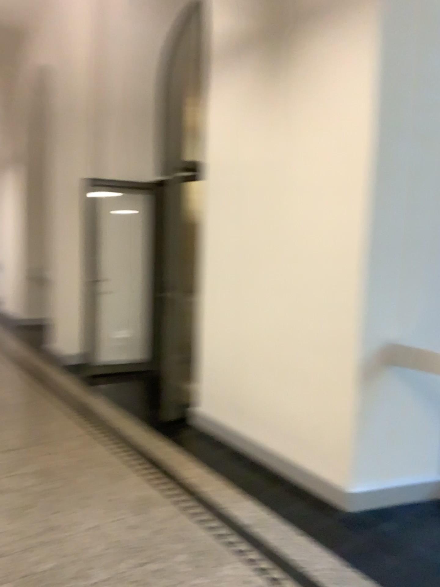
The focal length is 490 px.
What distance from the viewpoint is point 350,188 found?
268cm

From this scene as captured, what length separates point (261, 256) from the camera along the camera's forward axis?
329 cm

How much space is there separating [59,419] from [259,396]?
1.71 metres

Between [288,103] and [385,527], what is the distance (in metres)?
2.48

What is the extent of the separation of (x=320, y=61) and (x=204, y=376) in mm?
2354

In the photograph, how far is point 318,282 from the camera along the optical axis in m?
2.88

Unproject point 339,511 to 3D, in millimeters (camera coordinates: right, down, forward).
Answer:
(651, 1209, 2701)

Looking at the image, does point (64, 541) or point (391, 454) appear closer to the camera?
point (64, 541)

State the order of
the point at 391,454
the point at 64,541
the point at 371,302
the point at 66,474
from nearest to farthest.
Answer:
the point at 64,541 → the point at 371,302 → the point at 391,454 → the point at 66,474

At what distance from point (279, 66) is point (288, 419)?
7.31 ft

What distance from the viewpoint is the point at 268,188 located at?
3209 mm

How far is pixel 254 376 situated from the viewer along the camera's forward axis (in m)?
3.38

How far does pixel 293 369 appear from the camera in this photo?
3068 millimetres

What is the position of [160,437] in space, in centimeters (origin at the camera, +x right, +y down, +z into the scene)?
(-46, 111, 372)

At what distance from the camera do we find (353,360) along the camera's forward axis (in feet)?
8.93

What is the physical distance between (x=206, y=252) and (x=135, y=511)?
194cm

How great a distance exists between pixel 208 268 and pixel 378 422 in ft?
5.54

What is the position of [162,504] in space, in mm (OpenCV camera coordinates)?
(-325, 1186, 2734)

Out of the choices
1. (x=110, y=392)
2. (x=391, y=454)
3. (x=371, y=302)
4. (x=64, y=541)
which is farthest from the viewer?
(x=110, y=392)

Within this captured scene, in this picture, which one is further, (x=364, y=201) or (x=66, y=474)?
(x=66, y=474)

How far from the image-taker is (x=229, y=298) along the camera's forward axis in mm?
3602

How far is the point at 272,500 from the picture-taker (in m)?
2.81

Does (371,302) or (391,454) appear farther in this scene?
(391,454)
